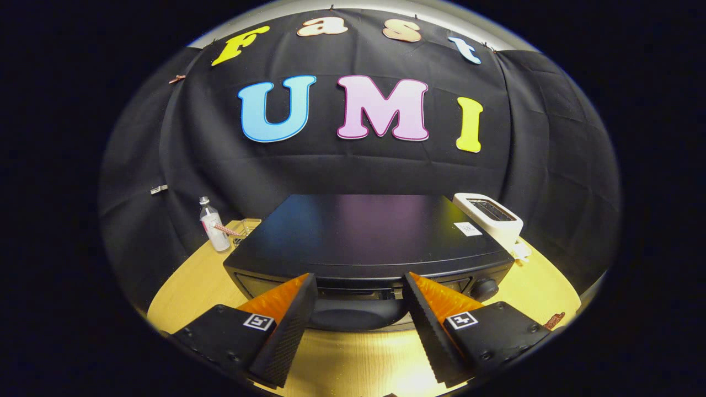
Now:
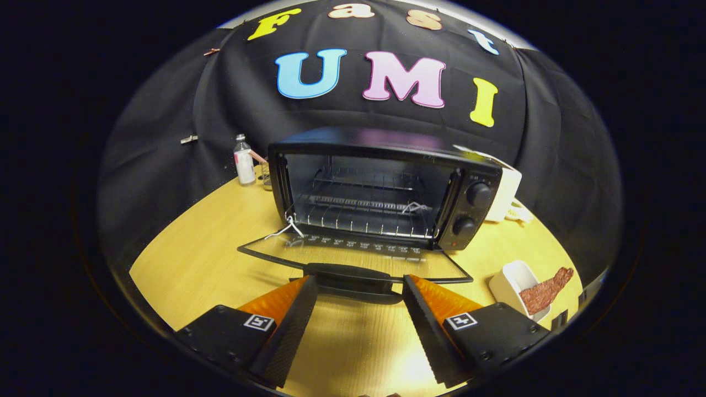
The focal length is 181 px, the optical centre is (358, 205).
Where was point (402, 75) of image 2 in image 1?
[380, 104]
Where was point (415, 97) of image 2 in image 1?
[395, 130]
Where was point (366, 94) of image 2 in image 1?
[341, 132]
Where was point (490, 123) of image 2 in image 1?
[476, 148]
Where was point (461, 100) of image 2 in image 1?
[446, 126]
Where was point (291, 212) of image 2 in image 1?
hidden
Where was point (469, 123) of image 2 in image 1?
[455, 152]
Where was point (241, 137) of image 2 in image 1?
[205, 200]
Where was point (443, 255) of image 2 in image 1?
hidden
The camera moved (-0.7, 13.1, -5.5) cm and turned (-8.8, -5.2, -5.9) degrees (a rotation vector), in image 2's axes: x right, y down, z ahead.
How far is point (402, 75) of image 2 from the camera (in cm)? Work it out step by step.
In image 1: (380, 104)
Lens distortion: too large to triangulate
Estimated depth ≈ 55.7 cm
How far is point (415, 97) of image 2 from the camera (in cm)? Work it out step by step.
In image 1: (395, 130)
Lens distortion: too large to triangulate
Estimated depth ≈ 61.6 cm
